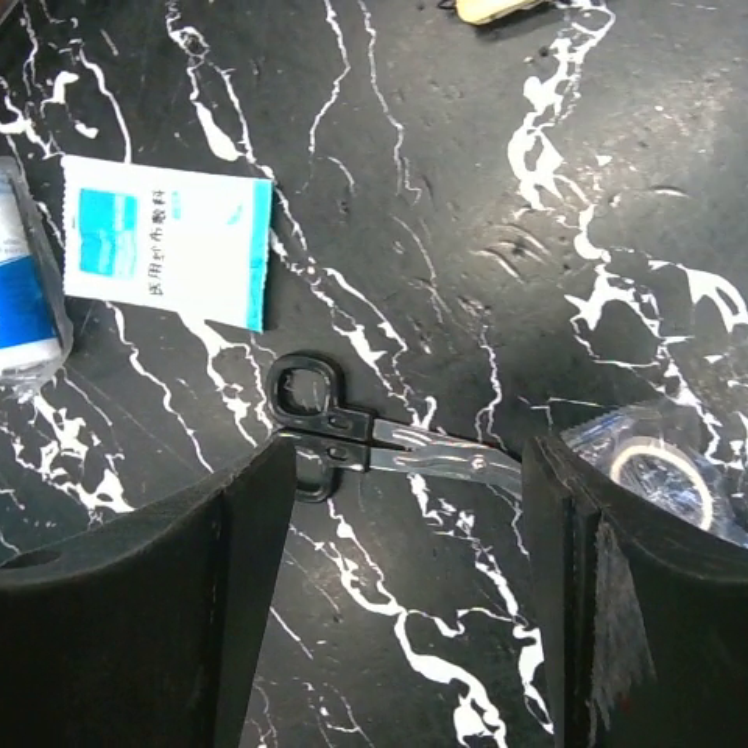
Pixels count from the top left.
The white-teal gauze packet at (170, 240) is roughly 5.6 centimeters across.
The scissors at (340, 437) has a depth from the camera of 24.4 centimeters.
